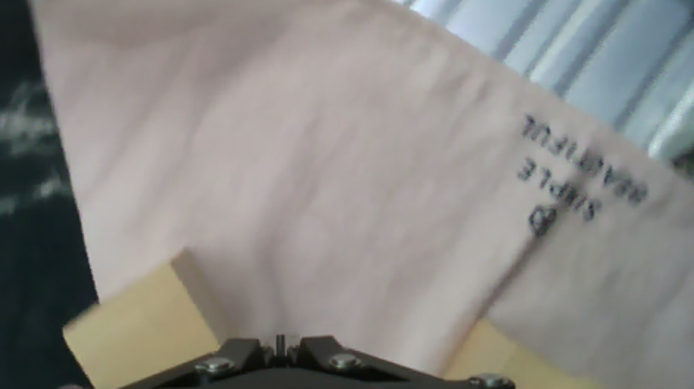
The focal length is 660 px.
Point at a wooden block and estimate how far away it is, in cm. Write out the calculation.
Position in the image: (159, 325)
Opposite edges: (85, 370), (210, 293)
Span in the image = √((210 - 85)² + (370 - 293)²) = 147 px
Physical span ≈ 7.1 cm
Depth = focal length · physical span / span in the image = 660 · 7.1 / 147 = 31.9 cm
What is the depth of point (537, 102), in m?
0.38
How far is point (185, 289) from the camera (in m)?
0.32
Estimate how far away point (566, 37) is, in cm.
38.4
